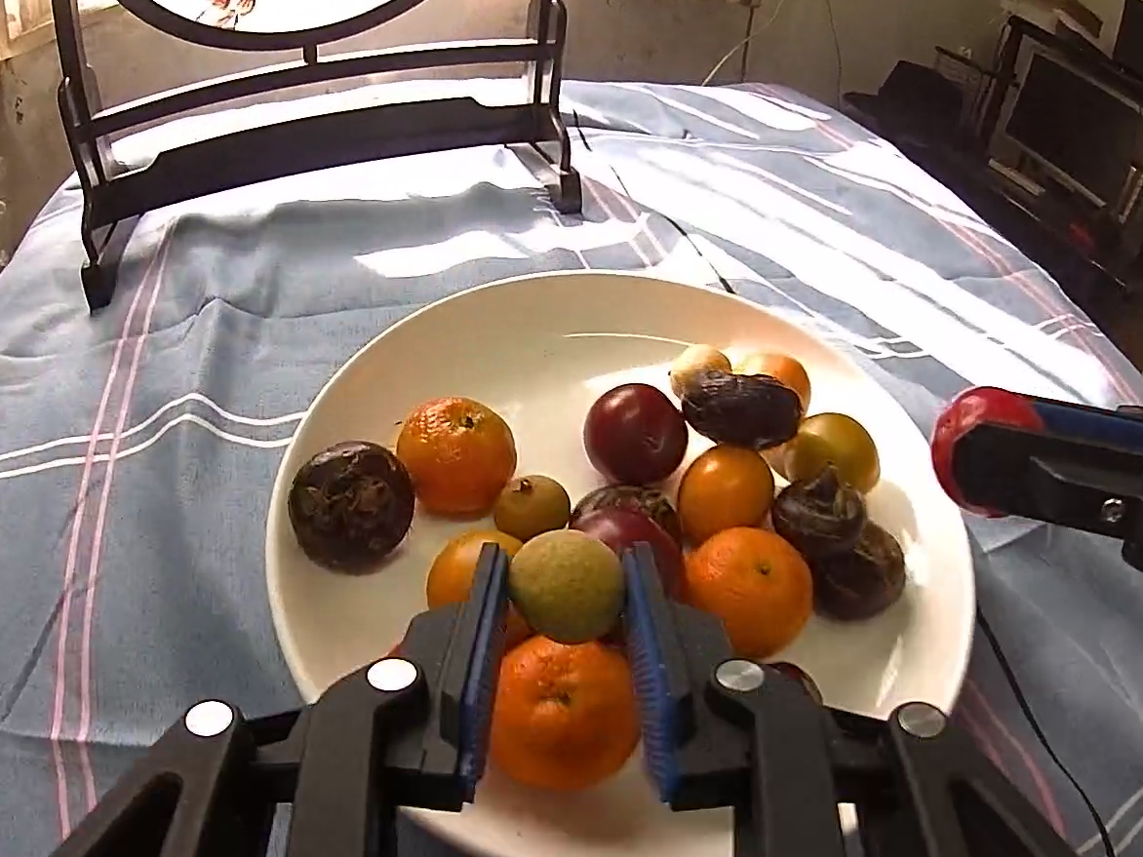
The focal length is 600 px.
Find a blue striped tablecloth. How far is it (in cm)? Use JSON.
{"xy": [83, 478], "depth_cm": 21.1}
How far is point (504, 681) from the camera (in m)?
0.145
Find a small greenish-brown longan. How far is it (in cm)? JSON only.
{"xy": [568, 587], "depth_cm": 11.0}
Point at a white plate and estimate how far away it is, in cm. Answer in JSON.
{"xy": [532, 322], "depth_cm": 27.5}
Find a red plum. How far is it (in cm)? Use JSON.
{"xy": [965, 419], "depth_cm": 11.3}
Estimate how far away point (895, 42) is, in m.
1.110
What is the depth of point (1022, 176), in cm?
92.4
